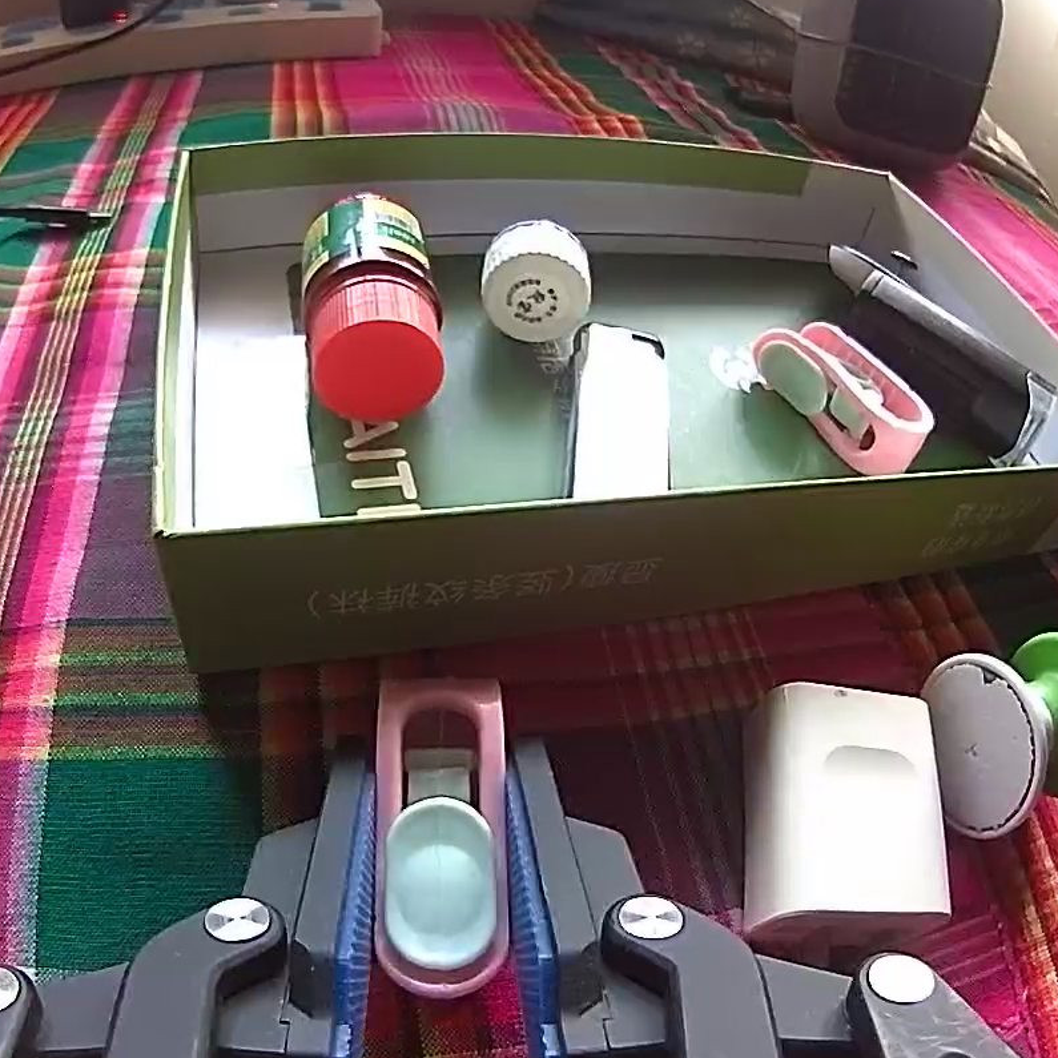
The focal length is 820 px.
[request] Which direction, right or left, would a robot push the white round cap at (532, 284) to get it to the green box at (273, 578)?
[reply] left
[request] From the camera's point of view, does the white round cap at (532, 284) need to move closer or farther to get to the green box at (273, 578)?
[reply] closer
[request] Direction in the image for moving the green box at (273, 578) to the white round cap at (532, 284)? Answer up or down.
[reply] up
